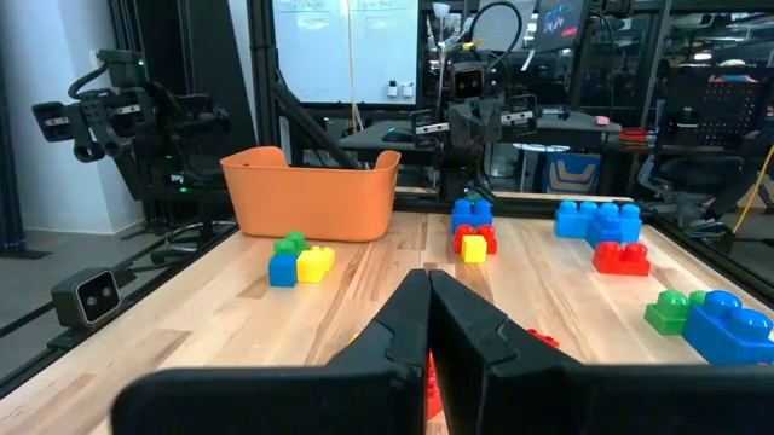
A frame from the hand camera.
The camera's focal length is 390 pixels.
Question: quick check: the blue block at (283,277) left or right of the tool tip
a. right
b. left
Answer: b

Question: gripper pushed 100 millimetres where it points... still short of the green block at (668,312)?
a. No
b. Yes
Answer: b

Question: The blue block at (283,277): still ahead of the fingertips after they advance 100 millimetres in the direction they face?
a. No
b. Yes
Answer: b

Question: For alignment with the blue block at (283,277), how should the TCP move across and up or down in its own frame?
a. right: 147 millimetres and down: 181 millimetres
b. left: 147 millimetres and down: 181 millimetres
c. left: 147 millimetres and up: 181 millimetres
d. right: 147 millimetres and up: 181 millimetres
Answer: b

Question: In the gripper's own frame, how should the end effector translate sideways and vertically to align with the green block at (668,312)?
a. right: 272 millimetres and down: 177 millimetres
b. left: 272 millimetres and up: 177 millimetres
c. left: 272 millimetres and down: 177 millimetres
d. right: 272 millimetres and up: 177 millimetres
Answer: a

